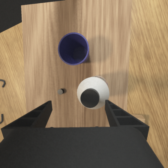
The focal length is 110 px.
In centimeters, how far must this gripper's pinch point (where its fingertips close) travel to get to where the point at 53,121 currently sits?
25.2

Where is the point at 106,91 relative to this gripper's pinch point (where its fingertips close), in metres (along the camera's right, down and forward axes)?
(0.049, -0.013, 0.061)

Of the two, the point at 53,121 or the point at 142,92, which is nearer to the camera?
the point at 142,92

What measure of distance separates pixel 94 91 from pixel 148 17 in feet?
0.840

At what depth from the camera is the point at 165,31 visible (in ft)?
0.929

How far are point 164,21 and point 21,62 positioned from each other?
417 millimetres

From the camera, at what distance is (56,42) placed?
0.336m

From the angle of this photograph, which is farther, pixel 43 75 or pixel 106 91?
pixel 43 75

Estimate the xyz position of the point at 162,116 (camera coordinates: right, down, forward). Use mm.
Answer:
(211, 88, 304)

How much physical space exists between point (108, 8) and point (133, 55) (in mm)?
140

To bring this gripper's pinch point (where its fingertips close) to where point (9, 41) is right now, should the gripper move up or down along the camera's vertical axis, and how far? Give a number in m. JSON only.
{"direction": "up", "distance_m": 0.164}

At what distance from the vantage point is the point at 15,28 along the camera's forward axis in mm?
358

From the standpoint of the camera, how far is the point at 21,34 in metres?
0.355

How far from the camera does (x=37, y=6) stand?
335 mm

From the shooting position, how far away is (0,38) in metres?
0.370

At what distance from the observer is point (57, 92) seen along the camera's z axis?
0.337 meters

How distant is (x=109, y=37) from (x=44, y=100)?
27.1cm

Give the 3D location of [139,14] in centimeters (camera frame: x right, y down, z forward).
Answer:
(14.1, -17.7, 29.0)

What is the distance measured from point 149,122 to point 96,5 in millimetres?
348

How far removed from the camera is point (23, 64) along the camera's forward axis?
364 millimetres

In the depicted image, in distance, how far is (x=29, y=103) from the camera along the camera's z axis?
373 millimetres

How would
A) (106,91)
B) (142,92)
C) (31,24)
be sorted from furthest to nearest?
(31,24) > (142,92) > (106,91)

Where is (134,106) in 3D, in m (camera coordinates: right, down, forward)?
(0.139, 0.064, 0.315)

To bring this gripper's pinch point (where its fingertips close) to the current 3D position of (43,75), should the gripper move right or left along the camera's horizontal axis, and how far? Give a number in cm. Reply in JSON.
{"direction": "left", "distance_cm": 11.8}

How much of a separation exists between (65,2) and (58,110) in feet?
1.032

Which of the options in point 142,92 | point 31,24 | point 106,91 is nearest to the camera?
point 106,91

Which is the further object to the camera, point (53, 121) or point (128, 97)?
point (53, 121)
